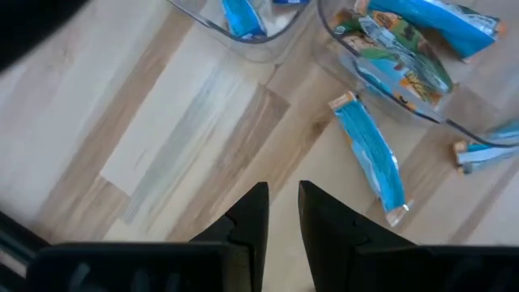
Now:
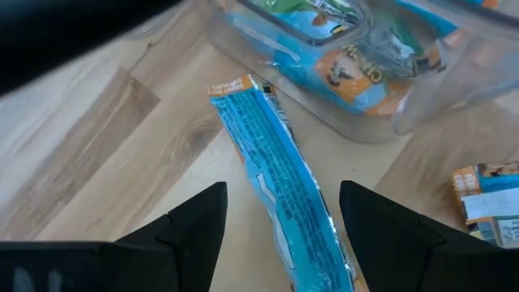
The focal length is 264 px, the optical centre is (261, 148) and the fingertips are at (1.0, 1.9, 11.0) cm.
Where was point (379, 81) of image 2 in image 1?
[427, 98]
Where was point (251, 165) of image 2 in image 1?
[358, 145]
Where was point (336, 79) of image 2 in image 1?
[405, 99]
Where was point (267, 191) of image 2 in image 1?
[366, 158]
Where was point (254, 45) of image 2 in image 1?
[348, 68]
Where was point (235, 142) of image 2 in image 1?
[348, 133]
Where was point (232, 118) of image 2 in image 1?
[347, 122]
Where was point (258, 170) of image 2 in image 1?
[362, 148]
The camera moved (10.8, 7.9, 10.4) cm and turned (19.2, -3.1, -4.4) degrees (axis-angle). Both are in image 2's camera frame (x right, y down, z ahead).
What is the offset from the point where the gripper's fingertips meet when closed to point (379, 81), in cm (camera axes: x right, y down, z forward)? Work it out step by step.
Same point in image 1: (427, 98)
Lens distortion: small
With the camera's turn undone = (427, 98) rotated by (-19.2, 3.1, 4.4) degrees = (448, 201)
Parallax in y = 201 - 81 = 120 px
Pixels from centre = 201 - 148 = 53 px
Depth = (focal length * move down - pixels from centre * move ahead) / parallax = (264 * 7.9 - 53 * 10.4) / 120 = (2085.6 - 551.2) / 120 = 1534.4 / 120 = 12.8 cm
Right of the camera = (x - centre x) * depth / focal length = (379 - 261) * 12.8 / 264 = 5.7 cm
Down from the camera = (y - centre y) * depth / focal length = (81 - 148) * 12.8 / 264 = -3.2 cm
From the fingertips = (right, down, depth) - fingertips = (5.7, -3.2, 12.8) - (1.0, 1.9, 11.0) = (4.7, -5.1, 1.8) cm
Between the fingers? no
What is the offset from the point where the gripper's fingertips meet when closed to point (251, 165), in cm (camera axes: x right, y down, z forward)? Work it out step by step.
Same point in image 1: (358, 145)
Lens distortion: small
With the camera's turn undone = (358, 145) rotated by (-19.2, 3.1, 4.4) degrees = (377, 246)
Parallax in x = 377 - 251 = 126 px
Pixels from centre = 377 - 261 = 116 px
Depth = (focal length * move right - pixels from centre * move ahead) / parallax = (264 * 10.8 - 116 * 10.4) / 126 = (2851.2 - 1206.4) / 126 = 1644.8 / 126 = 13.1 cm
Right of the camera = (x - centre x) * depth / focal length = (251 - 261) * 13.1 / 264 = -0.5 cm
Down from the camera = (y - centre y) * depth / focal length = (165 - 148) * 13.1 / 264 = 0.8 cm
From the fingertips = (right, down, depth) - fingertips = (-0.5, 0.8, 13.1) - (1.0, 1.9, 11.0) = (-1.5, -1.1, 2.1) cm
Between the fingers? no
